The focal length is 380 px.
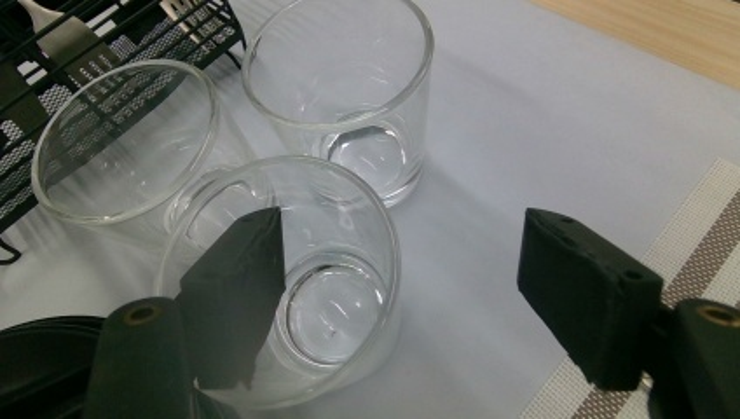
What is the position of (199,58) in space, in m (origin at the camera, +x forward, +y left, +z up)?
(0.233, 0.105, 0.092)

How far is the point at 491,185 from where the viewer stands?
200 millimetres

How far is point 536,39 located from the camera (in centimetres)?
23.8

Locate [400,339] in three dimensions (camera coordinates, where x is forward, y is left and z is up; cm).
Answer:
(17.5, -1.4, -6.1)

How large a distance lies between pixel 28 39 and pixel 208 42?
8.7 centimetres

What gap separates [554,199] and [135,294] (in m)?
0.23

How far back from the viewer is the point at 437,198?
0.660 ft

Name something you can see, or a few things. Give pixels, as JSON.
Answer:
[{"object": "wire basket", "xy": [86, 44]}]

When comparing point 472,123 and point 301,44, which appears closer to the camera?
point 301,44

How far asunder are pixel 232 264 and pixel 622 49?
25.6cm

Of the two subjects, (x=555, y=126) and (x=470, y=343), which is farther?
(x=555, y=126)

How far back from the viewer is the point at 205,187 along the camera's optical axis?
0.14 m

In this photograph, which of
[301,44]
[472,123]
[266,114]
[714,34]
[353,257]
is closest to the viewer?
[266,114]

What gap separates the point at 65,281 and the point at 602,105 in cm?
31.9

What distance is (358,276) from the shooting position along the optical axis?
7.47 inches

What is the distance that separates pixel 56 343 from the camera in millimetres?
163

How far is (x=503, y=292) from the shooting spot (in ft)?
0.58

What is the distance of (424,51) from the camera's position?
5.38 inches
